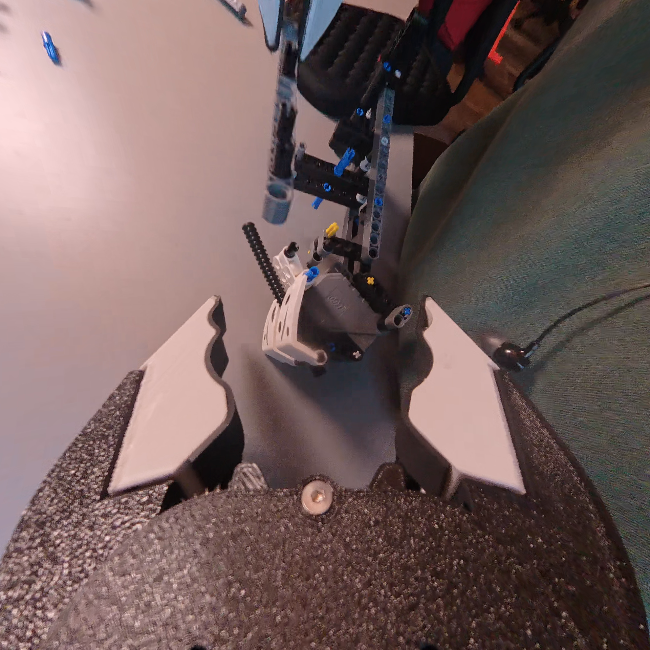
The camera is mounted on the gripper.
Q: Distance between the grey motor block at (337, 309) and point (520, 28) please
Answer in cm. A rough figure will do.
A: about 377 centimeters
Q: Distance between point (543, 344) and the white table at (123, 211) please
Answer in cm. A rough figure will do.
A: about 23 centimeters
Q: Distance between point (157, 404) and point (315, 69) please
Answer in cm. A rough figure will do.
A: about 28 centimeters
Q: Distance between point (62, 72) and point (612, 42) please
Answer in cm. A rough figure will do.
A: about 30 centimeters
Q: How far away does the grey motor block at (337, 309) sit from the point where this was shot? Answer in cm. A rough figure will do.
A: about 14 centimeters
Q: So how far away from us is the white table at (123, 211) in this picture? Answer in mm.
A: about 163 millimeters
